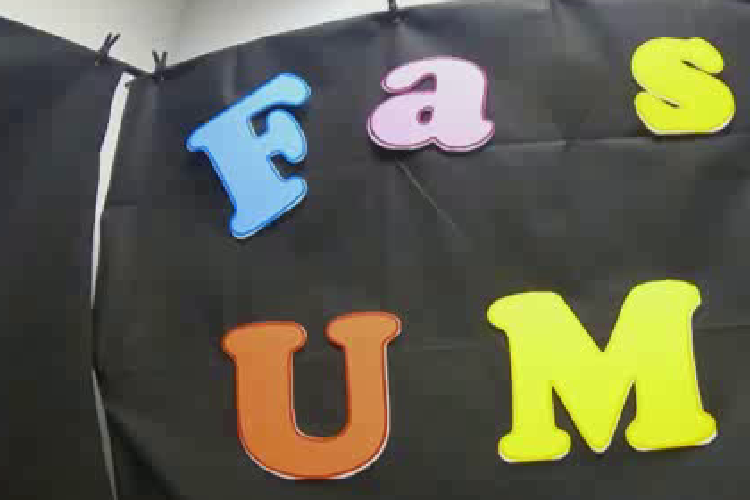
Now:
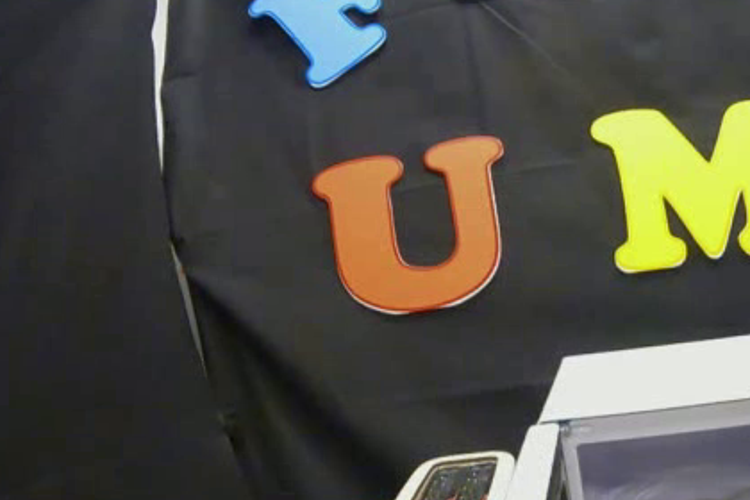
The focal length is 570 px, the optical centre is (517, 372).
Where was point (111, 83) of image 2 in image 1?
[58, 208]
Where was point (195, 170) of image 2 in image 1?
[122, 306]
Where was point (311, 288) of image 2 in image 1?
[215, 441]
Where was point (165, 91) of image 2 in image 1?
[104, 218]
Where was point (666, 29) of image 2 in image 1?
[579, 199]
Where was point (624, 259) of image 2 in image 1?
[506, 449]
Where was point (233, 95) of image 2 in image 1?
[163, 233]
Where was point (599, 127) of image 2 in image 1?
[496, 310]
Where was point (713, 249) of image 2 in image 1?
[598, 442]
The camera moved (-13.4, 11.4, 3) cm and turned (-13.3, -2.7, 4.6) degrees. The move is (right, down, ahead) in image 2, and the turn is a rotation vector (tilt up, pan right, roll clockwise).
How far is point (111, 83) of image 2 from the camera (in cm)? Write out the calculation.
Same point in image 1: (58, 208)
Lens distortion: too large to triangulate
Estimated depth ~ 63.4 cm
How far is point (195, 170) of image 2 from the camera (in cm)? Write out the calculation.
Same point in image 1: (122, 306)
Lens distortion: too large to triangulate
Estimated depth ~ 78.8 cm
